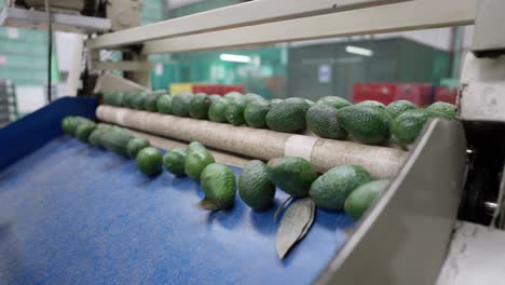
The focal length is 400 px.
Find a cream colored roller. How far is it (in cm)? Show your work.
Position in the image: (260, 141)
Opposite edges: (96, 113), (400, 165)
Size in pixels = sqrt((400 - 96)^2 + (165 - 113)^2) = 308 px
Physical size ≈ 66.9 cm
Depth = focal length * physical size / size in pixels = 400 * 66.9 / 308 = 86.9 cm
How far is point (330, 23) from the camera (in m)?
0.95
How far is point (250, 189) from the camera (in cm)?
74.8
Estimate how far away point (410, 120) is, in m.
0.67
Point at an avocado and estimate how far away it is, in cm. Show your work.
Position in the image: (338, 186)
Opposite edges: (312, 200), (364, 170)
Size in pixels = sqrt((364 - 312)^2 + (200 - 170)^2) = 60 px
Physical size ≈ 10.1 cm
Depth = focal length * physical size / size in pixels = 400 * 10.1 / 60 = 67.3 cm
